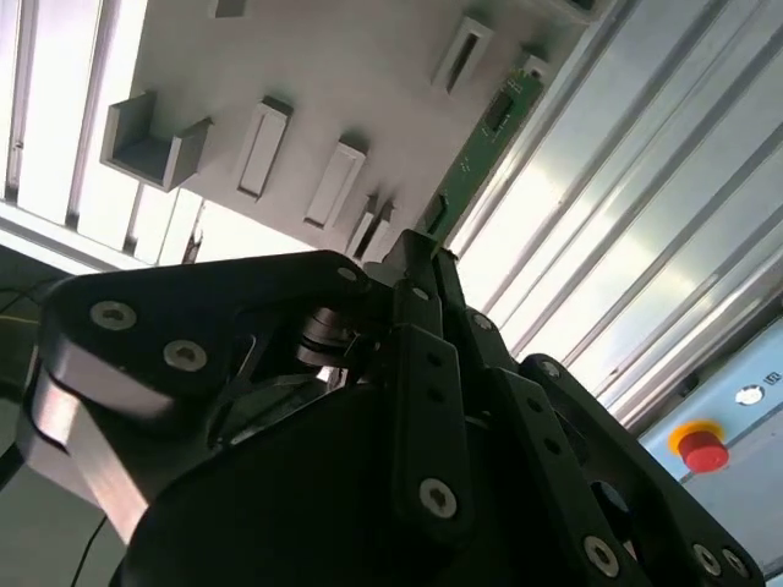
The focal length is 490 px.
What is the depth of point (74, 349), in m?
0.067
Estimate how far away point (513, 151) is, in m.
0.283
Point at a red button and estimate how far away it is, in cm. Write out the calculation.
Pixel: (702, 451)
Opposite edges: (687, 464), (718, 440)
Size in the image = sqrt((718 - 687)^2 + (464 - 440)^2) = 39 px
True size ≈ 2.6 cm
Depth = focal length * true size / size in the image = 490 * 2.6 / 39 = 32.7 cm
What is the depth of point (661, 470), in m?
0.100
